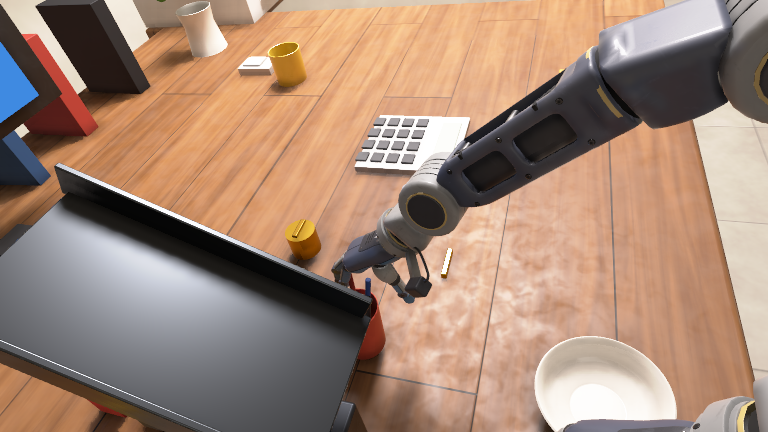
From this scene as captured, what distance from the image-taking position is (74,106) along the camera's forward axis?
1340 millimetres

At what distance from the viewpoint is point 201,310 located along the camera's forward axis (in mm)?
499

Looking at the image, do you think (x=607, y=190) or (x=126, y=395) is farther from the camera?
(x=607, y=190)

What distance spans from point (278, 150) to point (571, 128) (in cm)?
88.5

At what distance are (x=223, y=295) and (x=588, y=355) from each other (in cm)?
48.3

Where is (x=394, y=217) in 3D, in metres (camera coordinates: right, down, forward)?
(0.012, 0.002, 0.558)

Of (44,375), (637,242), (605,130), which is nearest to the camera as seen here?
(605,130)

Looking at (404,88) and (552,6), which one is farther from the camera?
(552,6)

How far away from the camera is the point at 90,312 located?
466mm

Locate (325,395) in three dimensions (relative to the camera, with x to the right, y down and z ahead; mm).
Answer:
(-58, 177, 484)

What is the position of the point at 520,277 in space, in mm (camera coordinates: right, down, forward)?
(224, 101, 806)

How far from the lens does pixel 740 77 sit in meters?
0.315

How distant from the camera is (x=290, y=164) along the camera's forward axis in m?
1.135

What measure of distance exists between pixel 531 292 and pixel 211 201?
27.66 inches

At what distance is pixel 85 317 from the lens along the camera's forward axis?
0.462 metres

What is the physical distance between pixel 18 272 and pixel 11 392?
1.588 feet

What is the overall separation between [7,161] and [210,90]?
0.542m

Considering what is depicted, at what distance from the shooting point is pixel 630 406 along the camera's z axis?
62.4 centimetres

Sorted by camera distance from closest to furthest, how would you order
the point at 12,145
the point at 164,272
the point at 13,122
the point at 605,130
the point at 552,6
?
the point at 605,130 < the point at 164,272 < the point at 13,122 < the point at 12,145 < the point at 552,6

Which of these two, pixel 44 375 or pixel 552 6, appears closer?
pixel 44 375

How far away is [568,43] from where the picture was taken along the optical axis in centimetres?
133.4

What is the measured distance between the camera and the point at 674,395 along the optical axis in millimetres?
635

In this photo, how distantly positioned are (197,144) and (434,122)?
61.2cm
